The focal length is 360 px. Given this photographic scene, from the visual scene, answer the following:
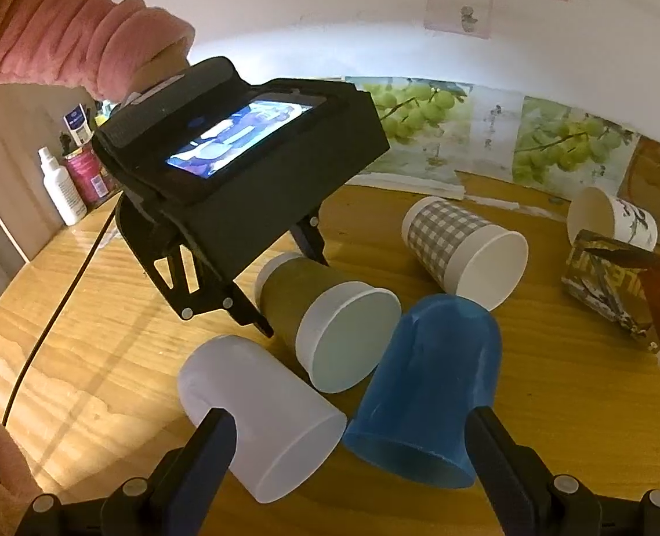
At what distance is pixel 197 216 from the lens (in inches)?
4.32

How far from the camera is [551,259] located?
287 millimetres

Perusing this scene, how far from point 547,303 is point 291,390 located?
216mm

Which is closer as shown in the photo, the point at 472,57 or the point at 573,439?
the point at 573,439

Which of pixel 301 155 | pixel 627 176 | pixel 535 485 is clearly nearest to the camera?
pixel 535 485

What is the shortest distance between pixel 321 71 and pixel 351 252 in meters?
0.252

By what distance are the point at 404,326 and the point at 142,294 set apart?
25.1 cm

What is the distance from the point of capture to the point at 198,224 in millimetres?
111

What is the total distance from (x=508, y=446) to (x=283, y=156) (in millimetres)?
119

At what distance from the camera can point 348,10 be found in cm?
33.5

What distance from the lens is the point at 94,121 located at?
16.68 inches

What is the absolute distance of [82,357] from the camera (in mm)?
267

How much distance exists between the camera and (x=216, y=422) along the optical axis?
0.099 meters

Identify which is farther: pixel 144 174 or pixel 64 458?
pixel 64 458

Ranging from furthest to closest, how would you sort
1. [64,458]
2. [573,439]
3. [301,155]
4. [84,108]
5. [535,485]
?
[84,108] → [64,458] → [573,439] → [301,155] → [535,485]

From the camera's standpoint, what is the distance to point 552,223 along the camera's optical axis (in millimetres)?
323

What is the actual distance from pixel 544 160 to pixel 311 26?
324 mm

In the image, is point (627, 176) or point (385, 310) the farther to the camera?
point (627, 176)

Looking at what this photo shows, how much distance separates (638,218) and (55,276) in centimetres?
65.6

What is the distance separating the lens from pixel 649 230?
0.241 metres

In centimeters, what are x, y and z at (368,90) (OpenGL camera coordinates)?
(4.3, 22.0, -40.0)

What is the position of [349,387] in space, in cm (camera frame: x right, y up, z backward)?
(1.2, -7.7, -22.1)

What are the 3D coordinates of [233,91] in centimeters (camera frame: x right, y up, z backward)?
(-5.2, 9.5, -17.0)
